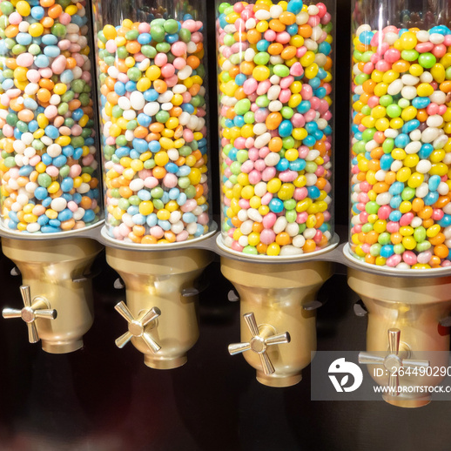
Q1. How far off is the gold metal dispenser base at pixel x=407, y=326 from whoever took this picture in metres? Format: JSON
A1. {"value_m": 1.30}

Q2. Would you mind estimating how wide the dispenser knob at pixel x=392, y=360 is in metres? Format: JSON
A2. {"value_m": 0.07}

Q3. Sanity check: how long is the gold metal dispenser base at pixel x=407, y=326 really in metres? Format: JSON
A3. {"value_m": 0.16}

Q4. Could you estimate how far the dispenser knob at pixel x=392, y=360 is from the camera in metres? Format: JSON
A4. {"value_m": 1.29}

